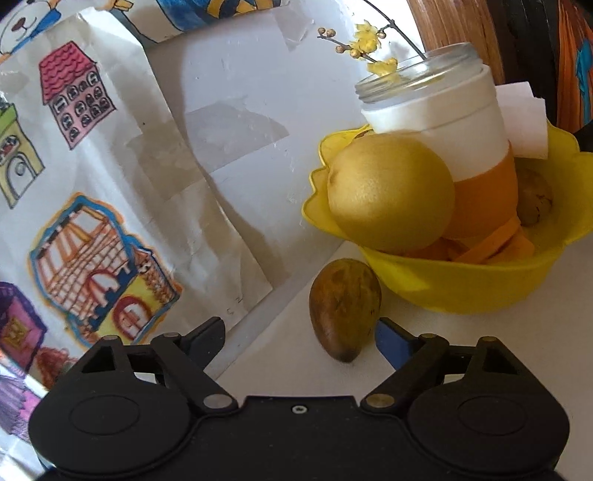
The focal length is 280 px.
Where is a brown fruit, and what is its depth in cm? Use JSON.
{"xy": [345, 307], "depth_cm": 17.4}
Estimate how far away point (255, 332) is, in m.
0.231
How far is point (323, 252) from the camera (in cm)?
26.0
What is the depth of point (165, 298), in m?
0.167
